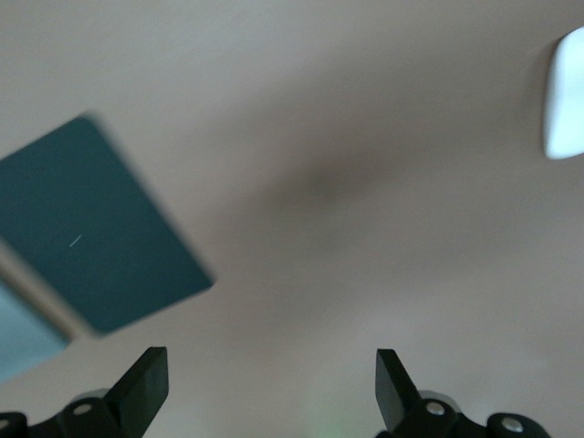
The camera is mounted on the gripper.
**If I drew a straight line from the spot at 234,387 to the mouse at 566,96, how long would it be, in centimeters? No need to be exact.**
approx. 48 cm

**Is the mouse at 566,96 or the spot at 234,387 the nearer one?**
the mouse at 566,96

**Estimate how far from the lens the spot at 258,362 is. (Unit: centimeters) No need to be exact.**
approx. 45 cm

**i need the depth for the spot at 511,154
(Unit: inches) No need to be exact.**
approx. 14 in

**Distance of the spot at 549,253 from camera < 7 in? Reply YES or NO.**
NO

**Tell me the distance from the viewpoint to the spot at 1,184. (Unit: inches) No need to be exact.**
approx. 13 in

